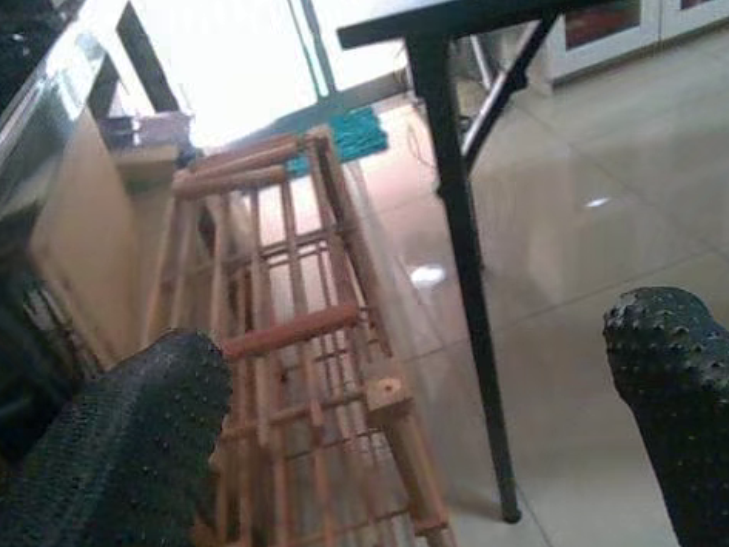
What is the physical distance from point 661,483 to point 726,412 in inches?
0.78

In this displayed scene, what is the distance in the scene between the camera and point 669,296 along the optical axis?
8.8cm

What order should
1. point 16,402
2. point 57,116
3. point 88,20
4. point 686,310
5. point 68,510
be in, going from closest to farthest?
point 68,510
point 686,310
point 16,402
point 57,116
point 88,20

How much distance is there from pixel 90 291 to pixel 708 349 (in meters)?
0.606

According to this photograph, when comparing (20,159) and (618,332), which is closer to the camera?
(618,332)

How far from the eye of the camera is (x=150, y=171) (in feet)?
3.203

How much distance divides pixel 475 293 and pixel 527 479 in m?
0.382

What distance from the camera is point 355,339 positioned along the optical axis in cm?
54.6

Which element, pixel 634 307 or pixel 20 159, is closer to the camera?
pixel 634 307

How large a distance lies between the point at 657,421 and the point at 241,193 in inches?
31.12

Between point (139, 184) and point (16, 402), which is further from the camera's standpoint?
point (139, 184)

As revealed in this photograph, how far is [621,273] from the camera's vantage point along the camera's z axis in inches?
43.80

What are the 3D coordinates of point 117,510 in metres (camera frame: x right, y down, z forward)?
(-0.026, 0.025, 0.064)

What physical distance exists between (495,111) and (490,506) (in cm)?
53.0

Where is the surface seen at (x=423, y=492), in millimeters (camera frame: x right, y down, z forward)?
(52, 199, 557)

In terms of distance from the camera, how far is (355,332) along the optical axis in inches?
21.84

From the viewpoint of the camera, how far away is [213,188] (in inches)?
31.80

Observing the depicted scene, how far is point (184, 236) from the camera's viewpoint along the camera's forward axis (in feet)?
2.496

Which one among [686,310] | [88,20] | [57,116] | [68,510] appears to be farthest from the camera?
[88,20]

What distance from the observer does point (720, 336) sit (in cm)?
7.8

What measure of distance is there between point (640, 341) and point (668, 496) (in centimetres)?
2.1

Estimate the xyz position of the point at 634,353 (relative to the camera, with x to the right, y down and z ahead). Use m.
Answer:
(0.039, 0.012, 0.089)

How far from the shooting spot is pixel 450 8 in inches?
15.71
